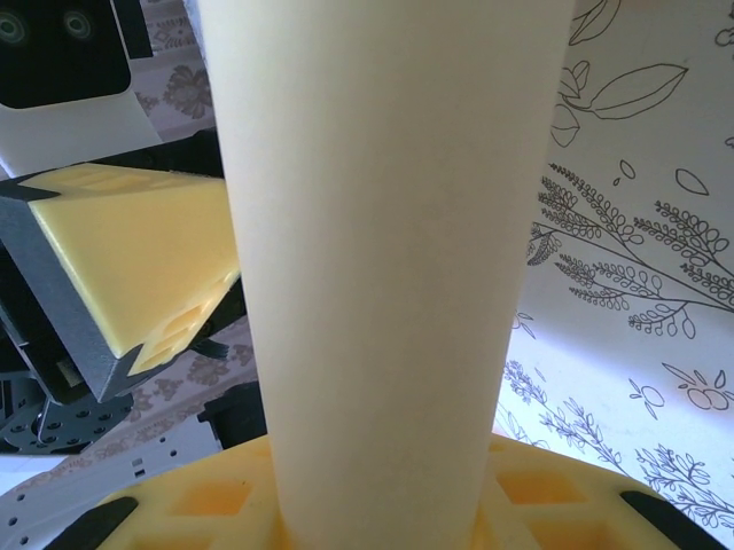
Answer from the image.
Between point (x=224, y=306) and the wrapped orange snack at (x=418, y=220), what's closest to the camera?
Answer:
wrapped orange snack not found
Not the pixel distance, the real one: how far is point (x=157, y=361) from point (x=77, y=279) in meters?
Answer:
0.038
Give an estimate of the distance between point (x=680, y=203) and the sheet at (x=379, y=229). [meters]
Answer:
0.079
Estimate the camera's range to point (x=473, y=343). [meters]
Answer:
0.045
